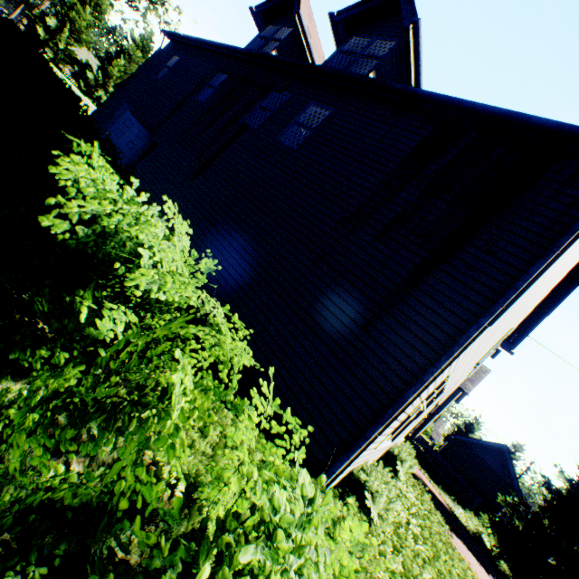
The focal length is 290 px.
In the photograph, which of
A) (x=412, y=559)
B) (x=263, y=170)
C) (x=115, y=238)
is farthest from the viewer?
(x=263, y=170)

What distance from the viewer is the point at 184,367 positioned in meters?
2.56

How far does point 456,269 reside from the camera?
489 cm

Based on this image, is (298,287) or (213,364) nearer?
(213,364)

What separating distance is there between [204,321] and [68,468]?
441cm

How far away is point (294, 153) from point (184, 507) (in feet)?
25.7

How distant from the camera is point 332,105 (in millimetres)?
7988

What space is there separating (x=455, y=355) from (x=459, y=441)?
2814 centimetres

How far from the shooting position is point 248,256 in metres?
6.91

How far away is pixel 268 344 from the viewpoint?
5723 millimetres

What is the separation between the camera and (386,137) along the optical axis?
6.71 m

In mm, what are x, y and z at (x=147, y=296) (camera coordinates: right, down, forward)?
(-1108, 53, 2266)

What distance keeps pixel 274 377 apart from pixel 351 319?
1781 mm

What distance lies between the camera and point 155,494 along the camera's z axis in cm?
103

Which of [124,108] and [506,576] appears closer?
[124,108]

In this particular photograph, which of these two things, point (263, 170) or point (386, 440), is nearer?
point (386, 440)

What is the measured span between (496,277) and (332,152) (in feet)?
15.5

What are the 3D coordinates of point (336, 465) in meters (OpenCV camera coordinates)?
(0.69, 2.61, 4.29)

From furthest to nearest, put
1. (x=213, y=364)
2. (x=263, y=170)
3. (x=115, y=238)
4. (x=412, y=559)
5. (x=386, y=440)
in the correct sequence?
(x=263, y=170) > (x=386, y=440) > (x=412, y=559) > (x=213, y=364) > (x=115, y=238)

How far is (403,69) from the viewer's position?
8812 millimetres

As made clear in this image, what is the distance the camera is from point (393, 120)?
269 inches

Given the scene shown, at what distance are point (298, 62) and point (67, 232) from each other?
30.8ft

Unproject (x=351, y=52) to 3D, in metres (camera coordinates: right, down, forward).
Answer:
(1.93, -7.36, 9.01)
